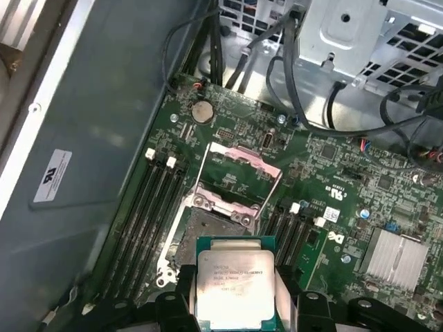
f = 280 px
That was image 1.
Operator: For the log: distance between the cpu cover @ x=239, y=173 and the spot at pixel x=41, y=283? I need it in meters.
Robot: 0.171 m.
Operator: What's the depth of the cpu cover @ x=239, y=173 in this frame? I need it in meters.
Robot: 0.255 m.
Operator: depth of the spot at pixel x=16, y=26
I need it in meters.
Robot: 0.296 m.
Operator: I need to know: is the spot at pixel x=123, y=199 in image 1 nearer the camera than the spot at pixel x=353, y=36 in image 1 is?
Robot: No.
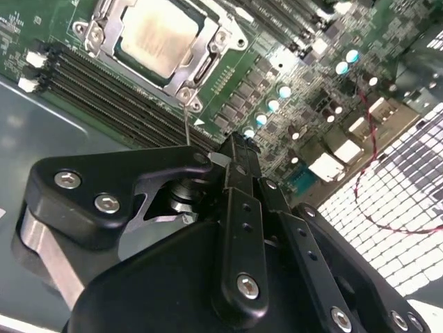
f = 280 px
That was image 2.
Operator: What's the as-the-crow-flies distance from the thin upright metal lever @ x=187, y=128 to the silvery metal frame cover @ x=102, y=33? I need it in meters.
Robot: 0.086 m.
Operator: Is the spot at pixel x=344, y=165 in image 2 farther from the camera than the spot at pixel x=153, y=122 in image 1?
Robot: No.
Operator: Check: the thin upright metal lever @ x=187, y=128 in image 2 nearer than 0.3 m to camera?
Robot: Yes.
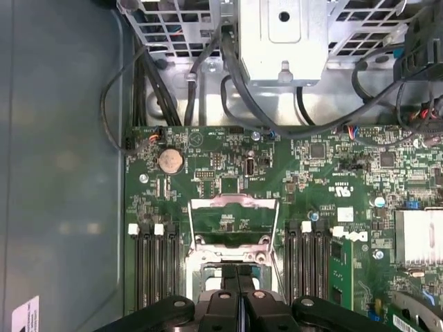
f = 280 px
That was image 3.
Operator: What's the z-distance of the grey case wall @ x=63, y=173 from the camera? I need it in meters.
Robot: 0.147 m.
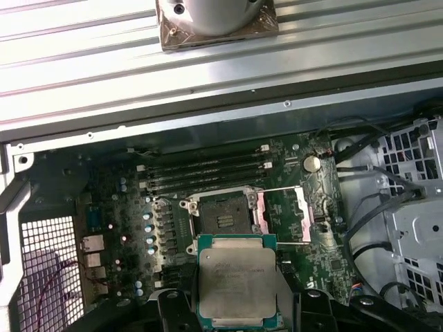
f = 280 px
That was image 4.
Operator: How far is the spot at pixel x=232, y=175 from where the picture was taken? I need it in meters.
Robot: 0.332 m.
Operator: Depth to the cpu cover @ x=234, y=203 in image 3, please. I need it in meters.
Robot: 0.226 m.
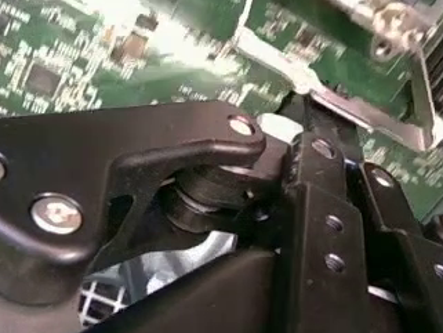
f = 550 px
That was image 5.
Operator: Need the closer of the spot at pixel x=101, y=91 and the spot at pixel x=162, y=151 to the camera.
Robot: The spot at pixel x=162, y=151.
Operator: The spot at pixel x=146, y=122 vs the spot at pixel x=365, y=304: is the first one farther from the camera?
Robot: Yes.
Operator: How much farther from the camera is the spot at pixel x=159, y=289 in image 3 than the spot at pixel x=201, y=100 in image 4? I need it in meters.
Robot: 0.037 m.
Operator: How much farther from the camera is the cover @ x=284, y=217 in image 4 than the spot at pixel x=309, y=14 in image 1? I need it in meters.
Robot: 0.150 m.
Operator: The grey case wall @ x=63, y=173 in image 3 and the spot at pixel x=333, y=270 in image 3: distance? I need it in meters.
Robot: 0.200 m.
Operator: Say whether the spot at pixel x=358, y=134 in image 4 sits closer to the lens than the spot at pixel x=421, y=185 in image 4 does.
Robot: No.
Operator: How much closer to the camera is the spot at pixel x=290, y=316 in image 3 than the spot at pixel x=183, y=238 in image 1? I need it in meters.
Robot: 0.153 m.
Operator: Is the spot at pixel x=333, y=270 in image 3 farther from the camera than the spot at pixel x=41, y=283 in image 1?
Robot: Yes.
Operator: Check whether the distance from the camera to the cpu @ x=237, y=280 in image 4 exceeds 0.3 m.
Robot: No.
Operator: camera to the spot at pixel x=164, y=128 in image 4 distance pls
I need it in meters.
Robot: 0.189 m.
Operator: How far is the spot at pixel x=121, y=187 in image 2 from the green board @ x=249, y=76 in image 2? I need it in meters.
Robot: 0.141 m.
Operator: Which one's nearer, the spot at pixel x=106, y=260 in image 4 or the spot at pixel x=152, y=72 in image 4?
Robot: The spot at pixel x=106, y=260 in image 4.
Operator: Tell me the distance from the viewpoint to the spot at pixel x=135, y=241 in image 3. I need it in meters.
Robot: 0.228 m.
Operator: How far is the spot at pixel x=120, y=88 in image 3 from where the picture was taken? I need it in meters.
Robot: 0.225 m.
